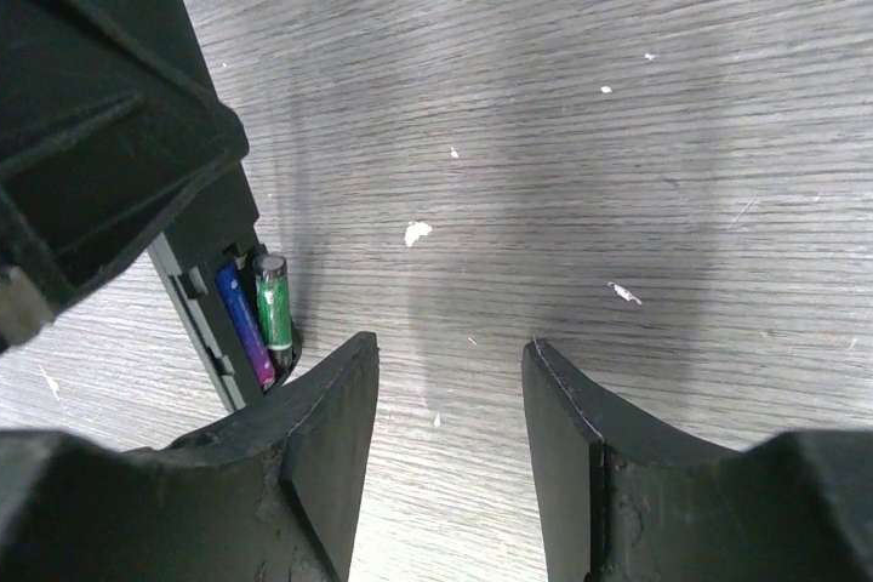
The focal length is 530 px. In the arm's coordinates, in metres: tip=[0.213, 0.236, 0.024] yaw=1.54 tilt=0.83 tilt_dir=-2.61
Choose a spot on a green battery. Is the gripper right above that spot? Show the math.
Green battery: at (269, 263)
Going straight down, the gripper lands at: (473, 339)
Gap right in the image ~ -0.063 m
Gap up in the image ~ 0.022 m
Image right, in the arm's axes = (cos(yaw), sin(yaw)) = (cos(1.54), sin(1.54)) = (0.031, 1.000)
Image up, in the arm's axes = (-sin(yaw), cos(yaw)) = (-1.000, 0.031)
Move = gap right * image right + gap up * image up = -0.063 * (0.031, 1.000) + 0.022 * (-1.000, 0.031) = (-0.024, -0.062) m
New position = tip + move = (0.213, 0.236) + (-0.024, -0.062) = (0.189, 0.174) m
Length of the move = sqrt((-0.024)**2 + (-0.062)**2) = 0.066 m
Lined up (within 0.02 m)? 0.066 >= 0.02, so no
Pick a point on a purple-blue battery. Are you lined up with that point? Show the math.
Purple-blue battery: at (227, 279)
Going straight down, the gripper lands at: (473, 339)
Gap right in the image ~ -0.065 m
Gap up in the image ~ 0.019 m
Image right, in the arm's axes = (cos(yaw), sin(yaw)) = (cos(1.54), sin(1.54)) = (0.031, 1.000)
Image up, in the arm's axes = (-sin(yaw), cos(yaw)) = (-1.000, 0.031)
Move = gap right * image right + gap up * image up = -0.065 * (0.031, 1.000) + 0.019 * (-1.000, 0.031) = (-0.021, -0.064) m
New position = tip + move = (0.213, 0.236) + (-0.021, -0.064) = (0.192, 0.172) m
Length of the move = sqrt((-0.021)**2 + (-0.064)**2) = 0.067 m
Lined up (within 0.02 m)? 0.067 >= 0.02, so no
